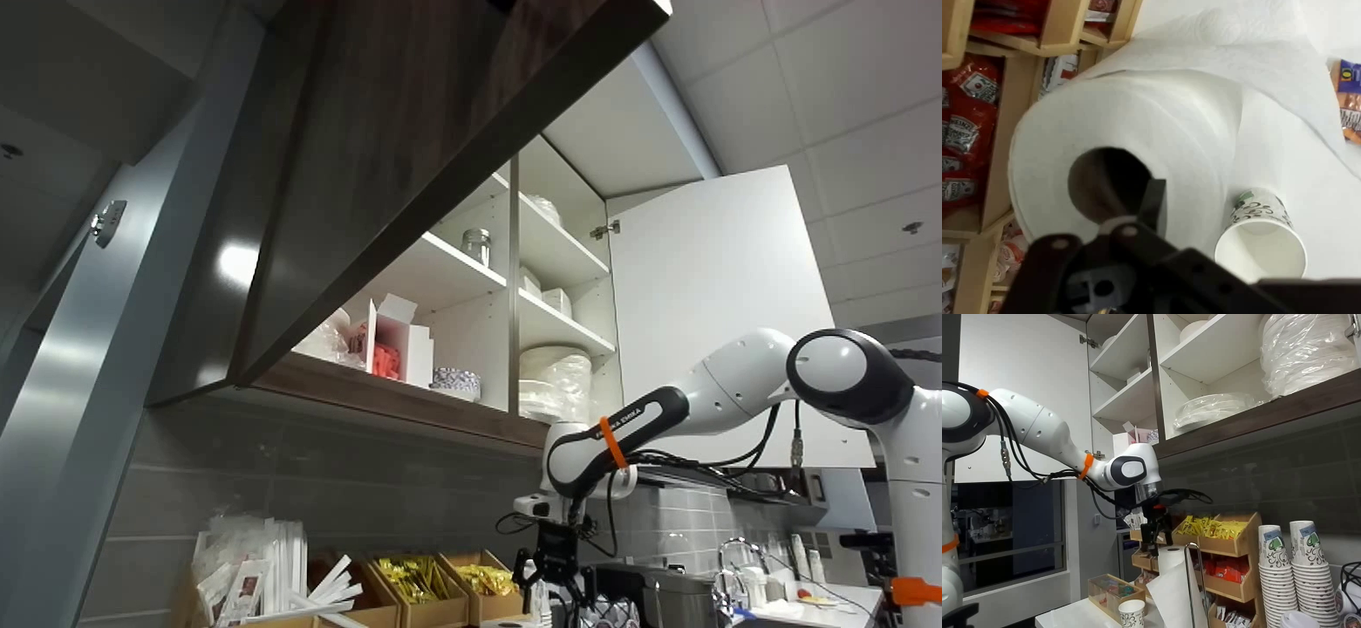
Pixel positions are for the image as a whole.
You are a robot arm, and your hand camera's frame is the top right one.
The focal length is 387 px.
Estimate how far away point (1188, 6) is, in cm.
41.9
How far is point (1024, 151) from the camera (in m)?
0.18
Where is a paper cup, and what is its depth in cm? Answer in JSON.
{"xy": [1259, 244], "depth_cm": 45.9}
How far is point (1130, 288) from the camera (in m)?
0.12
